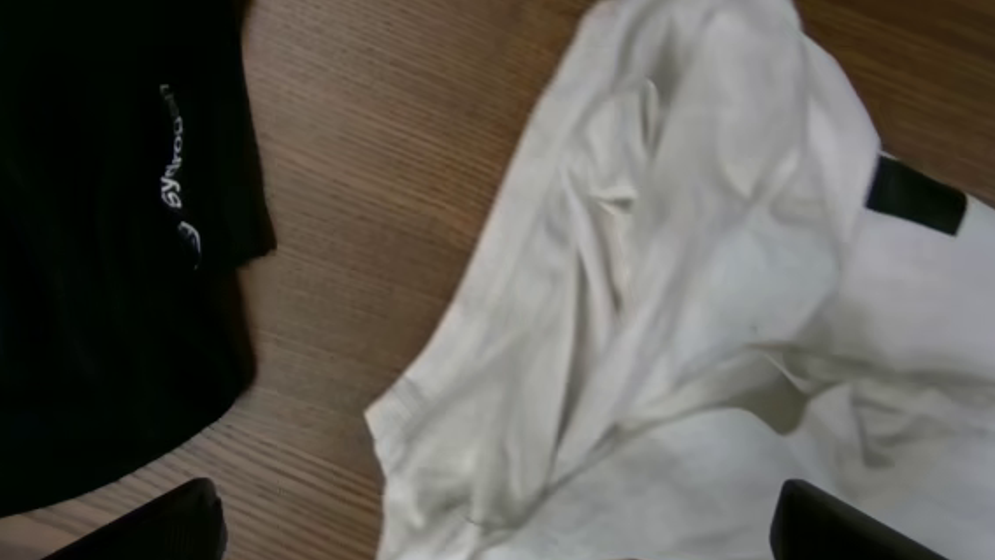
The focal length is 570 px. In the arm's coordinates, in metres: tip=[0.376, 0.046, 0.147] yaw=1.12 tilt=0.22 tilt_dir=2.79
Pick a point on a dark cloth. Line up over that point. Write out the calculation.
Dark cloth: at (99, 360)
Going straight down, the gripper lands at: (509, 301)
Gap right in the picture ≈ -0.180 m
Gap up in the picture ≈ -0.027 m
Picture right, in the arm's axes = (cos(yaw), sin(yaw)) = (cos(1.12), sin(1.12)) = (0.436, 0.900)
Picture up, in the arm's axes = (-sin(yaw), cos(yaw)) = (-0.900, 0.436)
Move = gap right × picture right + gap up × picture up = -0.180 × (0.436, 0.900) + (-0.027) × (-0.900, 0.436) = (-0.054, -0.174) m
Target = tip + move = (0.376, 0.046) + (-0.054, -0.174) = (0.322, -0.128) m
Distance to move = √((-0.054)² + (-0.174)²) = 0.182 m
Already lined up (within 0.02 m)? 0.182 ≥ 0.02, so no
